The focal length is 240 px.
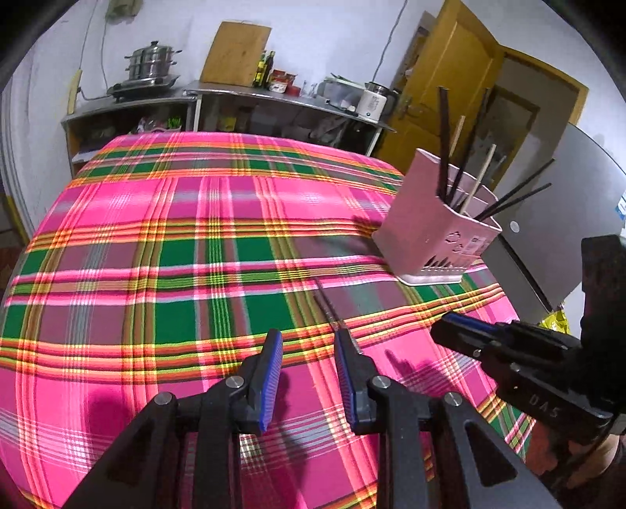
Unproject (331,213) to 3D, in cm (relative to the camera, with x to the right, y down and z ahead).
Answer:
(2.9, -8.5, 32.8)

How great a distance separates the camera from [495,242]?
3.142 ft

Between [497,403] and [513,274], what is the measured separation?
1.019 meters

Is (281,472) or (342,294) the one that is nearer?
(281,472)

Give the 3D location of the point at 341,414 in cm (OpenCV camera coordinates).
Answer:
(2.3, 10.6, 15.9)

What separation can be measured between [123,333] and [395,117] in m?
1.649

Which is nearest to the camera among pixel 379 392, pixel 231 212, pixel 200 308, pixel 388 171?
pixel 379 392

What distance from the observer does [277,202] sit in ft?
1.003

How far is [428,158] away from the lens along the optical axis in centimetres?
21.9

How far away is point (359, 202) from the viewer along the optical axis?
1.248 feet

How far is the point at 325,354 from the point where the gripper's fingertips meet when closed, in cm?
6.8

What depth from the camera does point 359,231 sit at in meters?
0.321

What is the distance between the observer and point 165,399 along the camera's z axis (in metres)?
0.064

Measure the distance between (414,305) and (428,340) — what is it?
4.6 centimetres

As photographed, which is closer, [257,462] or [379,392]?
[379,392]

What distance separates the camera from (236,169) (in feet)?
1.119

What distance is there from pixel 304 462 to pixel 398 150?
1749 millimetres

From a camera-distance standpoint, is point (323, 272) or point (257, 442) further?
point (323, 272)

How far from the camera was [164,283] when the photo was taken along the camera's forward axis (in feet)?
0.601

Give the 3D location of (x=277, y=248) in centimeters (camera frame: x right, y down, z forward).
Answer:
(-3.5, -2.7, 25.3)

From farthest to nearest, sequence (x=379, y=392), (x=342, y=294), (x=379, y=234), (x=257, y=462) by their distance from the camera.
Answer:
1. (x=379, y=234)
2. (x=342, y=294)
3. (x=257, y=462)
4. (x=379, y=392)

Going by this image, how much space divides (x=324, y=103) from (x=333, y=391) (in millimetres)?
1546

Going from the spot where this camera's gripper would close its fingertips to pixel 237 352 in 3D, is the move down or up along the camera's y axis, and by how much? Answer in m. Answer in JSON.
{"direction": "down", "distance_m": 0.025}

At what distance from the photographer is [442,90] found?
135mm

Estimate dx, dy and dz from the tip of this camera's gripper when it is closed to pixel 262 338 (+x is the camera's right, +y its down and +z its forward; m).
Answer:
(-0.038, 0.016, 0.053)

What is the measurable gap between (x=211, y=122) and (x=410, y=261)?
141.8 centimetres

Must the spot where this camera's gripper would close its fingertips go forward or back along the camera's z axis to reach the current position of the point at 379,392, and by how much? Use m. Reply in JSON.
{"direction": "back", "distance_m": 0.058}
